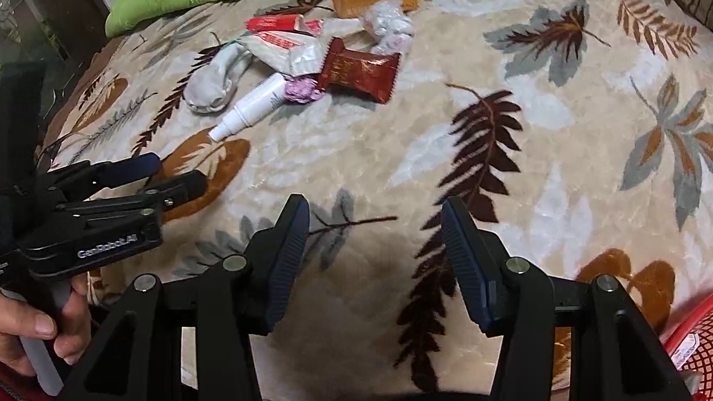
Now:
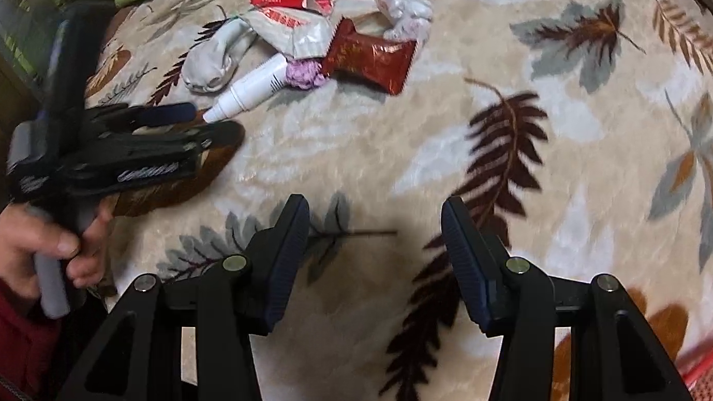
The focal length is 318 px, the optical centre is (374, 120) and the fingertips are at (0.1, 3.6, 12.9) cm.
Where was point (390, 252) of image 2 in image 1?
[392, 234]
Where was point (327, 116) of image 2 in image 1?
[325, 125]
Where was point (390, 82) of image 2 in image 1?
[379, 92]
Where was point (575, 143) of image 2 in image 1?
[548, 130]
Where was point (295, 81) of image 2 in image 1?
[294, 96]
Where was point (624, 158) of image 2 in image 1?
[594, 139]
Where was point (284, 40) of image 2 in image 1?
[281, 60]
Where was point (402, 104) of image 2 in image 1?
[391, 110]
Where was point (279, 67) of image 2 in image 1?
[278, 84]
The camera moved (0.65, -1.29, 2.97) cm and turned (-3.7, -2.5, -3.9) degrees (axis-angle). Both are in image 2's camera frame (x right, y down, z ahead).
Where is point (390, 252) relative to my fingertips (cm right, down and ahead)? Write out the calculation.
Same point in image 1: (392, 234)
Lens distortion: small
Without the rotation = (392, 234) rotated by (3.7, 2.5, 3.9) degrees = (398, 213)
Shift in y = 213 - 252 = -39 px
Pixels from centre = 213 - 120 = 93 px
Depth = (focal length × move down - pixels from centre × move ahead) / shift = (318 × (-1.29) - 93 × 2.97) / (-39) = (-410.22 - 276.21) / (-39) = -686.43 / (-39) = 17.6 cm
Right of the camera ≈ 0.9 cm
Down from the camera ≈ 7.8 cm
Offset = (right, down, depth) - fingertips = (0.9, 7.8, 17.6) - (0.1, 3.6, 12.9) = (0.8, 4.2, 4.7) cm
If I closed now, would that point be between the fingertips? no
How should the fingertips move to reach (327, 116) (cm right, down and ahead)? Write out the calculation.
Same point in image 1: (325, 125)
Lens distortion: small
Without the rotation = (325, 125) rotated by (3.7, 2.5, 3.9) degrees = (340, 102)
Shift in y = 102 - 116 = -14 px
Pixels from centre = 102 - 120 = -18 px
Depth = (focal length × move down - pixels from centre × move ahead) / shift = (318 × (-1.29) - (-18) × 2.97) / (-14) = (-410.22 - (-53.46)) / (-14) = -356.76 / (-14) = 25.5 cm
Right of the camera = (x - centre x) × depth / focal length = (327 - 374) × 25.5 / 318 = -3.8 cm
Down from the camera = (y - centre y) × depth / focal length = (116 - 120) × 25.5 / 318 = -0.3 cm
Offset = (right, down, depth) - fingertips = (-3.8, -0.3, 25.5) - (0.1, 3.6, 12.9) = (-3.9, -3.9, 12.6) cm
If I closed now, would that point be between the fingertips? no
